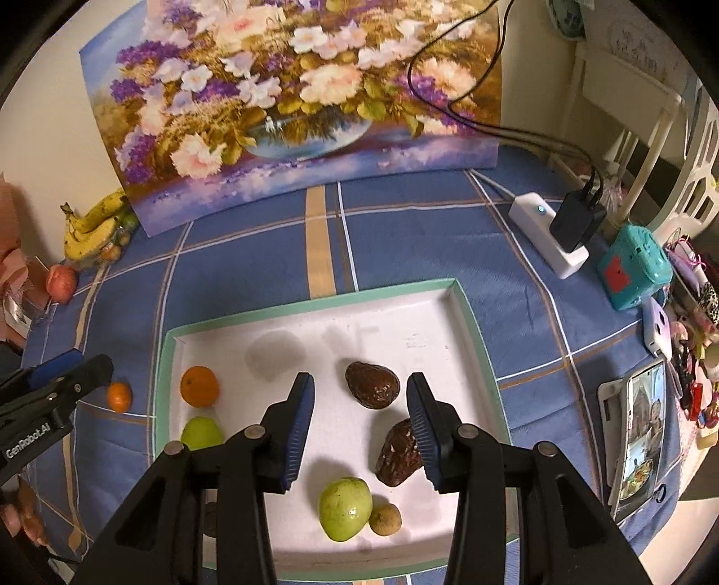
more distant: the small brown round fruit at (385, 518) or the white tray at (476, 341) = white tray
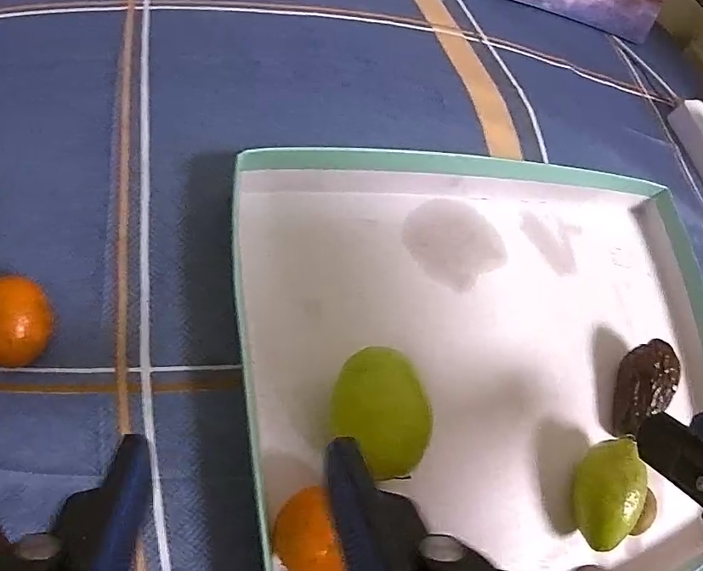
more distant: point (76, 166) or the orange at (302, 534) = point (76, 166)
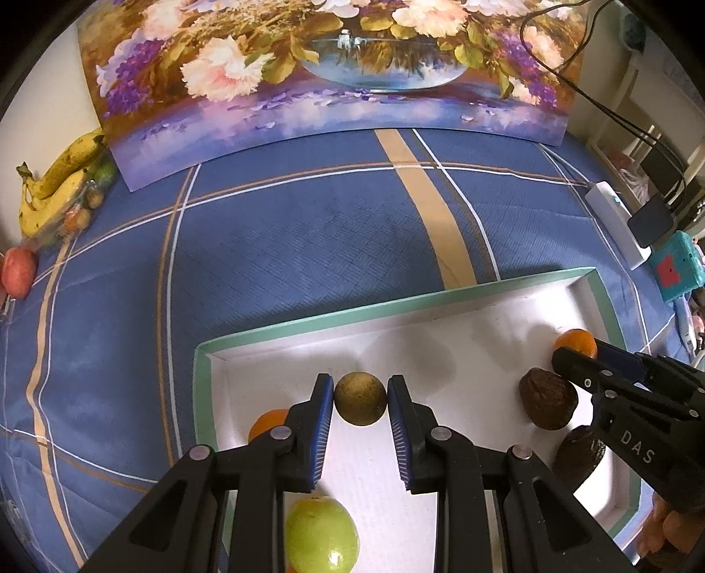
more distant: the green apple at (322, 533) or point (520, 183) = point (520, 183)
